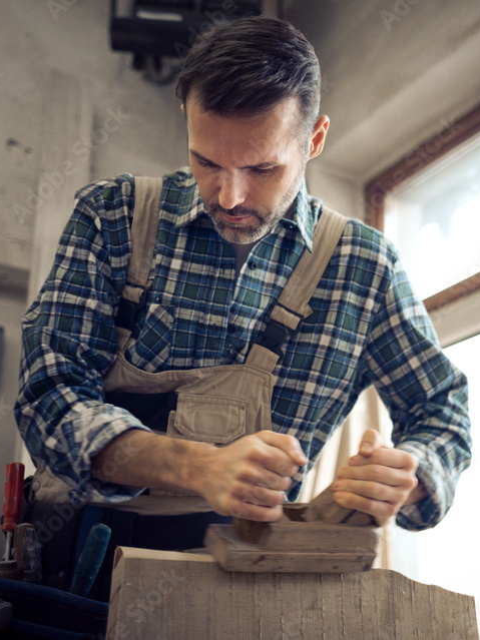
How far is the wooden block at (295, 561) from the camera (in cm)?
87.3
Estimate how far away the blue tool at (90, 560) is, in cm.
103.3
